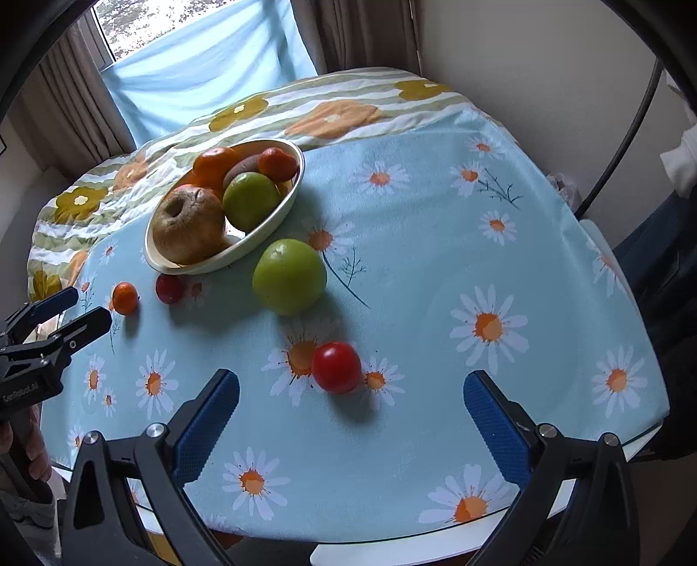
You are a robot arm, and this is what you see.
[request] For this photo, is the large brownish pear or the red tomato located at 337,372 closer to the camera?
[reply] The red tomato.
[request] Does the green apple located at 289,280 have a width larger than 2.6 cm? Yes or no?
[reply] Yes.
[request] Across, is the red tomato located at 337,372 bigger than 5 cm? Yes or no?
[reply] No.
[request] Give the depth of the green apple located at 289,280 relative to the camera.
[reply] 16.5 cm.
